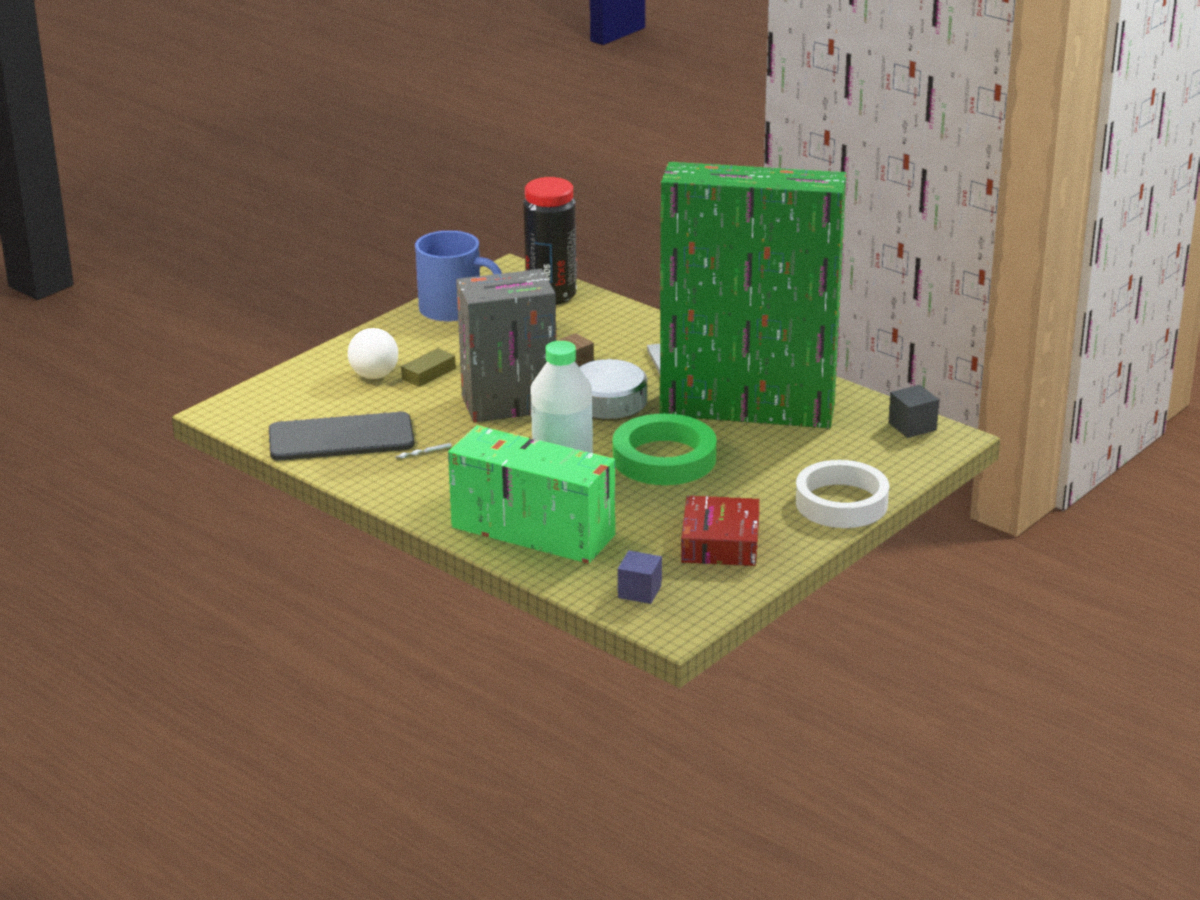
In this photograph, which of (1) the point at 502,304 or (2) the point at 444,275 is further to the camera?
(2) the point at 444,275

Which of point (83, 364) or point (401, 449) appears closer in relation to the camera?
point (401, 449)

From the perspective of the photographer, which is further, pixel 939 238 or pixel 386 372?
pixel 939 238

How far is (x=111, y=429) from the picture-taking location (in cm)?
398.7

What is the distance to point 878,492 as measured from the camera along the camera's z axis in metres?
2.290

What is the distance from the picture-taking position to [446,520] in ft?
7.533

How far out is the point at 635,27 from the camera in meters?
5.719

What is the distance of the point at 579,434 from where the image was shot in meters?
2.319

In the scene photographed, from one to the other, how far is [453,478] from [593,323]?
0.480 meters

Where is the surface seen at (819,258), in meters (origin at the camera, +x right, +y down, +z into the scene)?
(0.229, -0.200, 2.352)

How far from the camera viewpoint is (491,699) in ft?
10.790

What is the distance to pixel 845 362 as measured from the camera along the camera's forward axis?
154.08 inches

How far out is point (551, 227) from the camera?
265.9 centimetres

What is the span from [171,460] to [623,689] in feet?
3.367

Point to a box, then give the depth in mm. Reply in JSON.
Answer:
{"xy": [750, 293], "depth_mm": 2386}

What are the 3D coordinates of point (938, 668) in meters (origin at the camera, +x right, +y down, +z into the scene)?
(0.503, 0.325, 3.346)

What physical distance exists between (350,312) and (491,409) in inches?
77.08

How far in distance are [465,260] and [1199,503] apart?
1619mm
